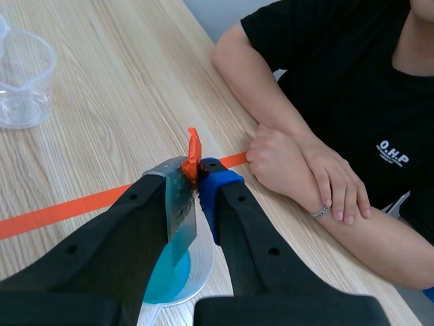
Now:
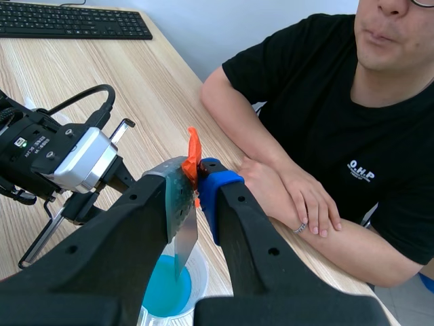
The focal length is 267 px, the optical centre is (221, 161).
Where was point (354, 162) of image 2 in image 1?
[385, 143]
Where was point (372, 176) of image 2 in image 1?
[406, 160]
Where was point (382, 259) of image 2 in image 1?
[414, 256]
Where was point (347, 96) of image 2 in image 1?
[388, 61]
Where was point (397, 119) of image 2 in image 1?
out of view
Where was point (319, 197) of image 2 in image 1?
[347, 177]
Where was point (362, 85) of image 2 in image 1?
[409, 48]
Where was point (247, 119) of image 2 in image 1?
[265, 84]
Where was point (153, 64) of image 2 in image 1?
[161, 16]
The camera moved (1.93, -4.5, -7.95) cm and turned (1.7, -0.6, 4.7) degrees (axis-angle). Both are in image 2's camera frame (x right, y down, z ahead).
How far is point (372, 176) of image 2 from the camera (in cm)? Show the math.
In image 1: (406, 160)
Lens distortion: small
With the camera's turn undone = (406, 160) rotated by (-1.7, 0.6, -4.7) degrees = (410, 153)
Disparity in x = 410 - 372 = 38 px
Pixels from centre = 410 - 221 = 189 px
Depth = (focal length * move right - pixels from centre * move ahead) / disparity = (267 * 1.93 - 189 * (-7.95)) / 38 = (515.31 - (-1502.55)) / 38 = 2017.86 / 38 = 53.1 cm
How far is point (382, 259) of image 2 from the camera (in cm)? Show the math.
In image 1: (414, 256)
Lens distortion: small
With the camera's turn undone = (414, 256) rotated by (-1.7, 0.6, -4.7) degrees = (428, 249)
Disparity in x = 428 - 382 = 46 px
Pixels from centre = 428 - 221 = 207 px
Depth = (focal length * move right - pixels from centre * move ahead) / disparity = (267 * 1.93 - 207 * (-7.95)) / 46 = (515.31 - (-1645.65)) / 46 = 2160.96 / 46 = 47.0 cm
